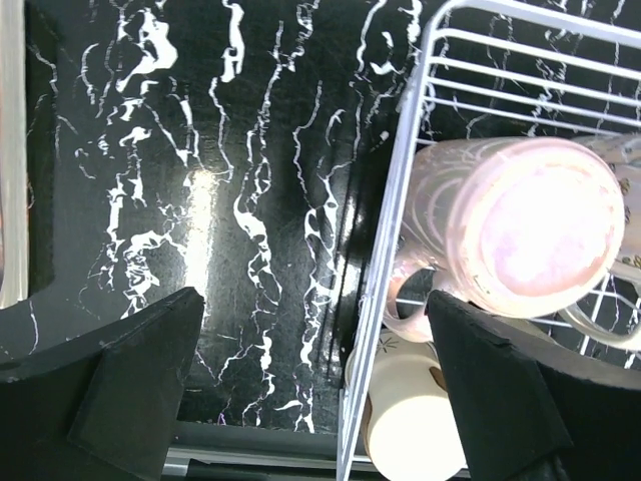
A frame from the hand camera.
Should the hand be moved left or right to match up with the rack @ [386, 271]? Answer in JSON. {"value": "right"}
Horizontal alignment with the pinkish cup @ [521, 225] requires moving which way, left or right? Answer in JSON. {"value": "right"}
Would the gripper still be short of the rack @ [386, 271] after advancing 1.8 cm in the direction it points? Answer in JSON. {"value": true}
